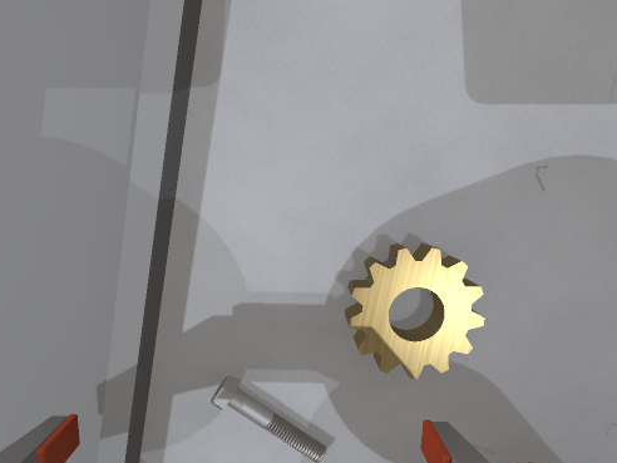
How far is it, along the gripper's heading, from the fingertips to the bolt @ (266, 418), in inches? 0.3
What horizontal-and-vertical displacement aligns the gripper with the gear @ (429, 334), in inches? 1.9 right, then 1.0 up
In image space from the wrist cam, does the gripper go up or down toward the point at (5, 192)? up
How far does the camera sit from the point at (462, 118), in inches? 5.3
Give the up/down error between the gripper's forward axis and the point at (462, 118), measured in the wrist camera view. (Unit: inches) 3.3 up
